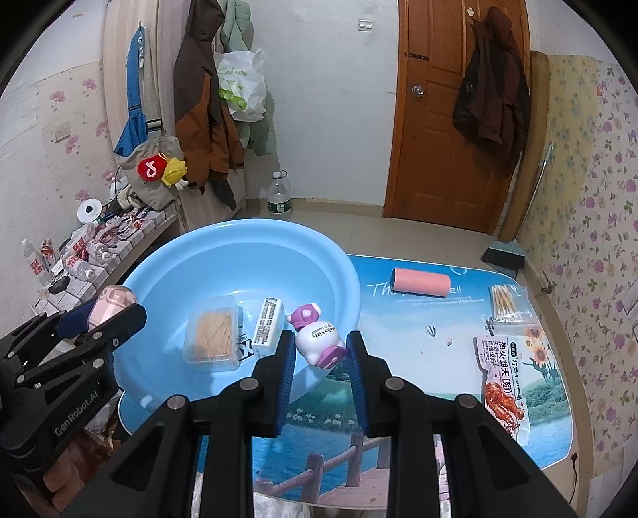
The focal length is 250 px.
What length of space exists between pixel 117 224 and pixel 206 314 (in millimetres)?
813

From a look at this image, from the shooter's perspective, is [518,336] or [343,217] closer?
[518,336]

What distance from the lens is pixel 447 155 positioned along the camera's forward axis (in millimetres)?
1251

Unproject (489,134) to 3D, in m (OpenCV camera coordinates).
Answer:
(0.917, -0.750, 0.916)

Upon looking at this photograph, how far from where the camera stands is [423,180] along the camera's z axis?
139.5 cm

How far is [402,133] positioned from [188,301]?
1449mm

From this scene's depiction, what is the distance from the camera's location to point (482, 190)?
132.7 centimetres

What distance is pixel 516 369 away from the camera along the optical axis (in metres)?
0.219

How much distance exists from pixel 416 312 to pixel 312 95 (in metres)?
1.407

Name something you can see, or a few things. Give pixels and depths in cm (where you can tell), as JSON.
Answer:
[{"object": "pink roll", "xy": [419, 281], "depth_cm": 32.3}, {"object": "picture-printed table mat", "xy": [431, 319], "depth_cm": 30.0}, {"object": "snack packet", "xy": [503, 383], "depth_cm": 20.8}, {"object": "white carton", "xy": [268, 327], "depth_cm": 23.1}, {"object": "clear toothpick box", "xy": [213, 335]}]

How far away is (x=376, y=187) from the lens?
1.518 metres

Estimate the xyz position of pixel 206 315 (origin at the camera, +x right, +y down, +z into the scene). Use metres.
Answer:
(-0.144, 0.054, 0.284)

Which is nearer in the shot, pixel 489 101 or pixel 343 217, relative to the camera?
pixel 489 101

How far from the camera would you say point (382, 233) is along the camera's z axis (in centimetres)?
147.9

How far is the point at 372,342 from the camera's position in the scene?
27.5 cm

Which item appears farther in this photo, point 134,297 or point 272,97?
point 272,97

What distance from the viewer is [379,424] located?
0.199ft

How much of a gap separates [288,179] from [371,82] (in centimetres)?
85.0
